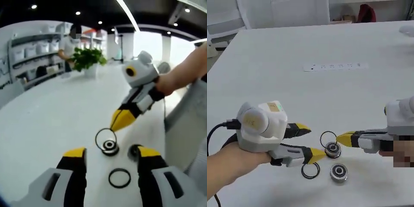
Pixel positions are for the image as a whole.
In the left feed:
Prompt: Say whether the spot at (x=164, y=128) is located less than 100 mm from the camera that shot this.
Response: no

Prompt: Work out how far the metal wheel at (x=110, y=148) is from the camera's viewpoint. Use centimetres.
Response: 18.8 cm

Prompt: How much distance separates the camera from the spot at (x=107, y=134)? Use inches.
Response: 9.8 in

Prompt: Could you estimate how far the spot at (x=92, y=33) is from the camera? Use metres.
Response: 2.801 m

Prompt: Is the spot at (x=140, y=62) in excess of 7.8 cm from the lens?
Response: yes

